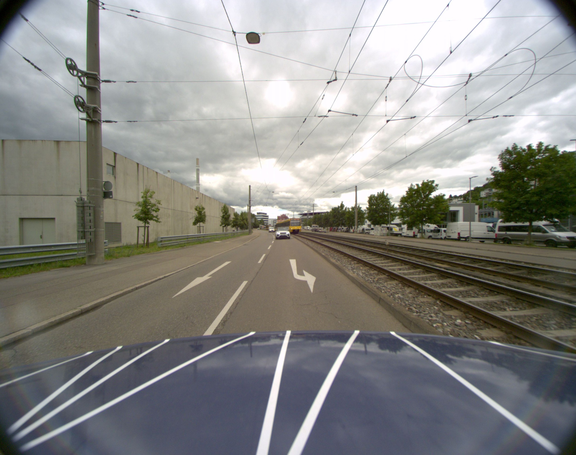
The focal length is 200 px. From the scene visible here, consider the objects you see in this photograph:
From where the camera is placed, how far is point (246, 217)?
223ft

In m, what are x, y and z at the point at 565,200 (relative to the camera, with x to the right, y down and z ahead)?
(18.81, -1.98, 13.76)

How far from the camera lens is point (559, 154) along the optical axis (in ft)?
45.4

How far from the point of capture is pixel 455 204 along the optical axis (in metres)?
44.6

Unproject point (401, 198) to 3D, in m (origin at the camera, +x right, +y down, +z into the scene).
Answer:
(16.00, -4.40, 28.78)

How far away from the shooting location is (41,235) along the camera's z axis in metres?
13.7

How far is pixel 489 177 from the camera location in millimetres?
17437

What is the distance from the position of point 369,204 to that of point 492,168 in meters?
22.4

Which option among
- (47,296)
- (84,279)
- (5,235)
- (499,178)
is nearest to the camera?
(47,296)

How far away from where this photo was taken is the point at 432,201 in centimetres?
2635

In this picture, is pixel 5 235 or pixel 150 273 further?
pixel 5 235

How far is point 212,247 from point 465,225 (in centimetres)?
2862

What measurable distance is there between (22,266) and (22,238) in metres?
10.4

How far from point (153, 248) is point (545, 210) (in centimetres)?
2926

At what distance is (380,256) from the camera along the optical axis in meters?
9.82

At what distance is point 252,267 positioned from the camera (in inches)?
340

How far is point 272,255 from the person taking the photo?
12.0 meters

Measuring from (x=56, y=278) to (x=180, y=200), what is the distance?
70.4ft

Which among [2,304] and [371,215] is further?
[371,215]

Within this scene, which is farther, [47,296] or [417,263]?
[417,263]

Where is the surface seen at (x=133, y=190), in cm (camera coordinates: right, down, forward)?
(-1357, -345, 1766)

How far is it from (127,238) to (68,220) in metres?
3.74

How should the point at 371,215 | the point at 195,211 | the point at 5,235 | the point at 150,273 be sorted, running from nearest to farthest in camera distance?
1. the point at 150,273
2. the point at 5,235
3. the point at 195,211
4. the point at 371,215
